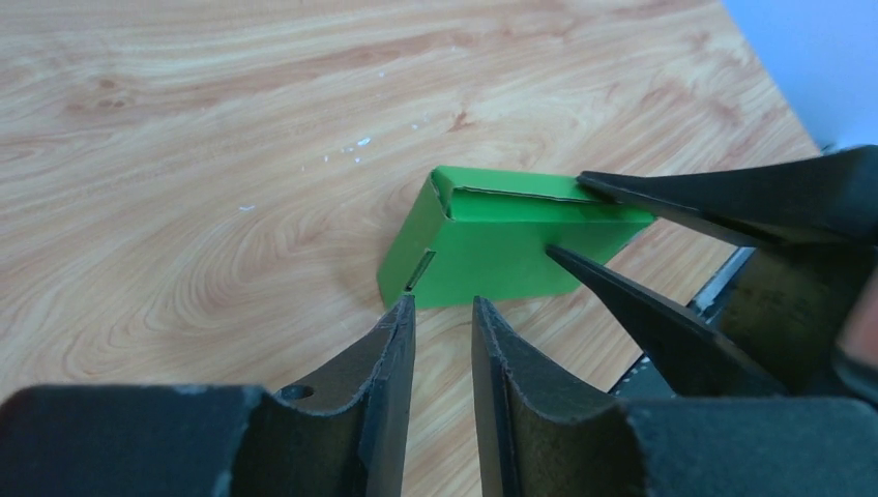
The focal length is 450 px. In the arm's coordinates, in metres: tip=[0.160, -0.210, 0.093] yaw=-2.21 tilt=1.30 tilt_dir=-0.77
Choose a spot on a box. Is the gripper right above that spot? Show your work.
Box: at (489, 214)
Where the gripper would land: (367, 348)
Gap right in the image: about 0.025 m
Gap up in the image: about 0.043 m
Image right, in the arm's axes = (cos(yaw), sin(yaw)) = (cos(-2.21), sin(-2.21)) = (-0.597, -0.803)
Image up, in the arm's axes = (-sin(yaw), cos(yaw)) = (0.803, -0.597)
Move = gap right * image right + gap up * image up = 0.025 * (-0.597, -0.803) + 0.043 * (0.803, -0.597) = (0.020, -0.046) m
Target = tip + move = (0.160, -0.210) + (0.020, -0.046) = (0.180, -0.256) m
Length of the move = sqrt(0.020^2 + (-0.046)^2) = 0.050 m
Lined up (within 0.02 m)? 0.050 >= 0.02, so no
